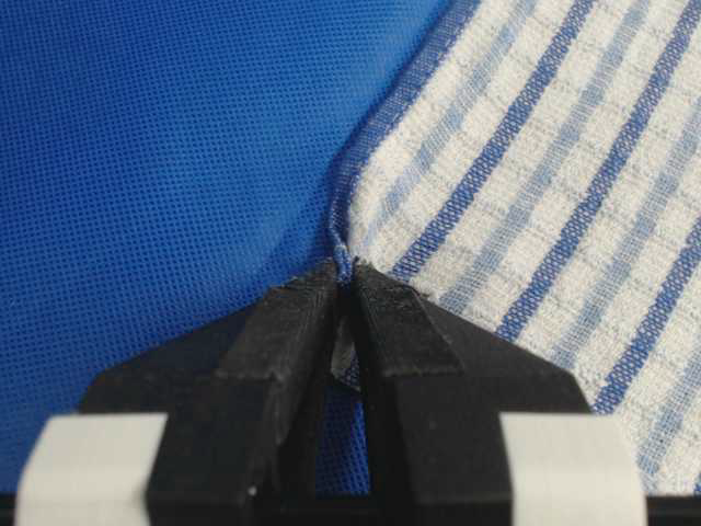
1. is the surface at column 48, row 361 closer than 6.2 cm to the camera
No.
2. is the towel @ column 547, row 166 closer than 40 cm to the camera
Yes.
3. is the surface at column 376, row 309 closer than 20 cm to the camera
Yes.
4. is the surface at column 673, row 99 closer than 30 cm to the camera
Yes.
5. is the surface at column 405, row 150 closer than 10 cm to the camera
No.
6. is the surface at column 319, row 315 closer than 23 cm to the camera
Yes.
